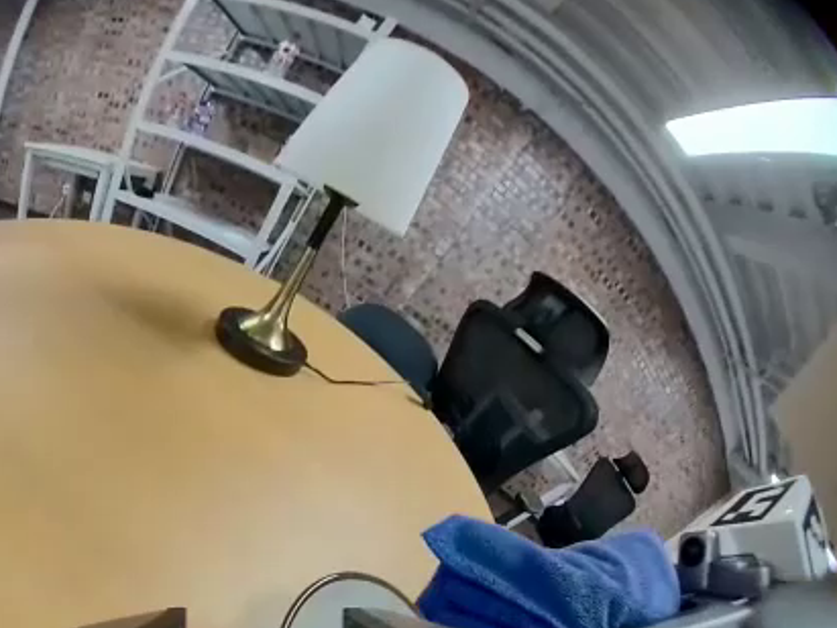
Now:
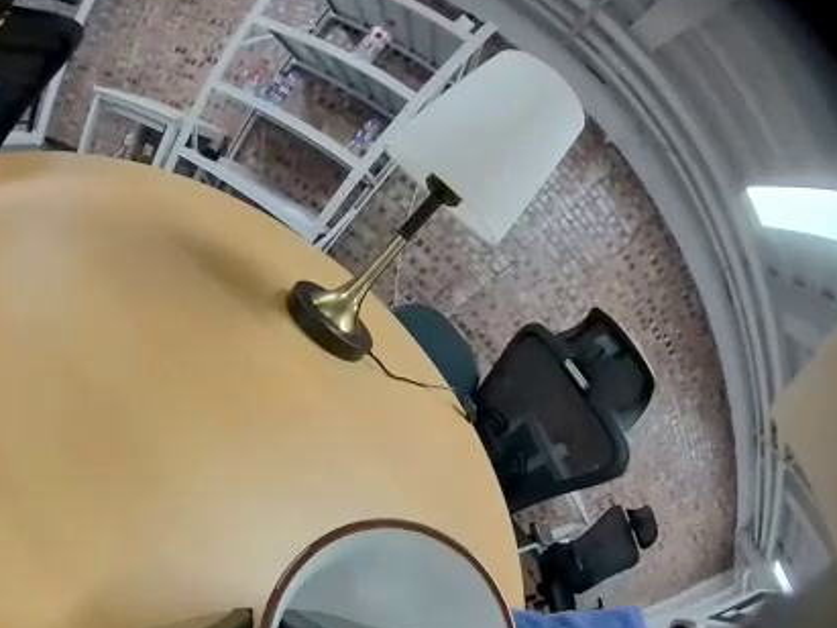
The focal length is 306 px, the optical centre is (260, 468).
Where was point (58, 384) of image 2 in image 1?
[0, 454]
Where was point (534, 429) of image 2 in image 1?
[506, 401]
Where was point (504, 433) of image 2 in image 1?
[471, 412]
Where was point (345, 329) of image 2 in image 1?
[276, 347]
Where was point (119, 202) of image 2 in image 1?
[47, 265]
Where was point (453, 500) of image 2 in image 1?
[418, 492]
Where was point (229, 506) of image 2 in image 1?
[168, 541]
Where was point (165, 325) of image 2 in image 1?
[96, 379]
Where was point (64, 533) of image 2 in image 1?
[17, 587]
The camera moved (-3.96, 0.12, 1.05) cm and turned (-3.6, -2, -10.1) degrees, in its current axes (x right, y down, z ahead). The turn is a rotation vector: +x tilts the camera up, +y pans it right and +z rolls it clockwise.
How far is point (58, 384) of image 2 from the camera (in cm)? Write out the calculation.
Same point in image 1: (0, 454)
Lens distortion: too large to triangulate
Estimated depth ≈ 16.0 cm
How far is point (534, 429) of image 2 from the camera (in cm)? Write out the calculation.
Same point in image 1: (506, 401)
Lens distortion: too large to triangulate
Estimated depth ≈ 70.4 cm
